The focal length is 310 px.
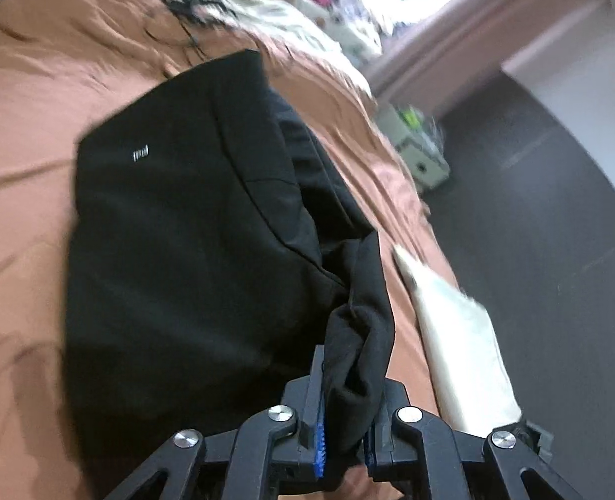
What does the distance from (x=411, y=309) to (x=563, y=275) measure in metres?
1.135

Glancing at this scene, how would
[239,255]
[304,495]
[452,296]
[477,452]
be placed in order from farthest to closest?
[452,296] > [304,495] > [239,255] > [477,452]

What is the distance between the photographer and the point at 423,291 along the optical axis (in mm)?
532

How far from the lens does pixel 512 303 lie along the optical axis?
4.096ft

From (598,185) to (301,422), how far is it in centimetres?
169.7

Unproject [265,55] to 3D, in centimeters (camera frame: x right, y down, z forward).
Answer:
(-11.9, -49.2, 66.0)

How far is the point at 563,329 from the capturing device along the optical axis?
3.297ft

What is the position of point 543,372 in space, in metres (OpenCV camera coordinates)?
(1.077, 0.552, 1.026)

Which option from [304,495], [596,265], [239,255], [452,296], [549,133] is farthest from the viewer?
[549,133]

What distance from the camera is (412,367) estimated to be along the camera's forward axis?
444 mm

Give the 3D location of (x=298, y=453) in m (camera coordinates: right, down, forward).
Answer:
(-0.004, 0.051, 0.065)

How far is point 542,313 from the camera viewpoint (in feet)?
3.649

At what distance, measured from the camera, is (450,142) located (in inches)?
68.04

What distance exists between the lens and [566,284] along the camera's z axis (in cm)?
104.4

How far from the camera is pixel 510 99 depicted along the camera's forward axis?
1.420 meters

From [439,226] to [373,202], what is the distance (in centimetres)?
118.9

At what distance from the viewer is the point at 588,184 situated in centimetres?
101.0

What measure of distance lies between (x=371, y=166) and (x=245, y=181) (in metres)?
0.680

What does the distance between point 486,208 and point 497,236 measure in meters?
0.178

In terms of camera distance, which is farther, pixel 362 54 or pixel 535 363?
pixel 362 54

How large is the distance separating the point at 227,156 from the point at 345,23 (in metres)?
1.661

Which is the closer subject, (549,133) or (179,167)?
(179,167)

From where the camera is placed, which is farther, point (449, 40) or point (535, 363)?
point (449, 40)
